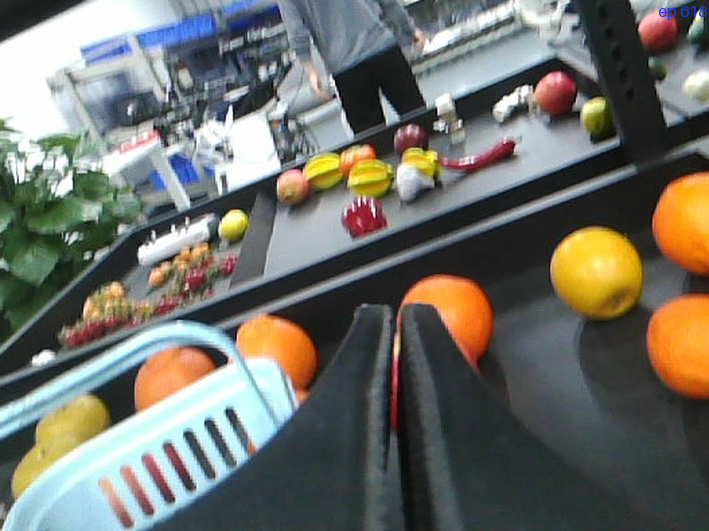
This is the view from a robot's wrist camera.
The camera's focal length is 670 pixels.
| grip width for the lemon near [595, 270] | 8.7 cm |
